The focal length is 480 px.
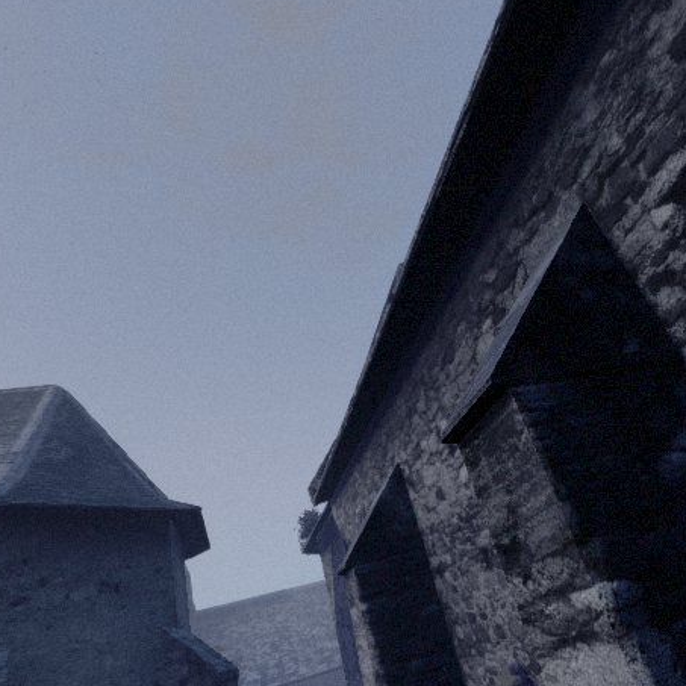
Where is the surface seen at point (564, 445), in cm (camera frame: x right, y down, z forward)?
(98, 46, 205)

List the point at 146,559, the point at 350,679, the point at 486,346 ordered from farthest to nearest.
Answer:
the point at 350,679 > the point at 146,559 > the point at 486,346

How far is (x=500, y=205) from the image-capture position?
13.0 ft

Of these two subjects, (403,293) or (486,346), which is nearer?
(486,346)

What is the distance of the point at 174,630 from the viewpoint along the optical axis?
900 cm

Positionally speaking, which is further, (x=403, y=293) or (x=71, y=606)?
(x=71, y=606)

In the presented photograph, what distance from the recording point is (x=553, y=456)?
79.3 inches

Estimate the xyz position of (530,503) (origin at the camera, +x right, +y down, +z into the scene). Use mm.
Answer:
(850, 725, 2068)

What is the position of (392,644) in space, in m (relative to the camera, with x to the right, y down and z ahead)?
(0.58, 3.47, 5.21)

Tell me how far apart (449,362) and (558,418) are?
282 cm

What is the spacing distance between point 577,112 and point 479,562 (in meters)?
3.93

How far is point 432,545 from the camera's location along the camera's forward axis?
565cm

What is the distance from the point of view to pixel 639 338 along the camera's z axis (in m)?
2.49

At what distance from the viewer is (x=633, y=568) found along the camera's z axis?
1787mm

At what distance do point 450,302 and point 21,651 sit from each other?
828cm

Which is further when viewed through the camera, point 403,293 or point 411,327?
point 411,327

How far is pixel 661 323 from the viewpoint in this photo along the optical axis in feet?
8.50

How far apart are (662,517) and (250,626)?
126 feet

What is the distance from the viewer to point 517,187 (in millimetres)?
3746

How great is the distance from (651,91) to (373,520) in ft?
16.6

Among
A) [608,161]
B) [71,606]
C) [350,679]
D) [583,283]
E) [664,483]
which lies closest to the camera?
[664,483]

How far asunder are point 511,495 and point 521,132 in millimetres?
2736

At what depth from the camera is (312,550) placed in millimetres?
16264
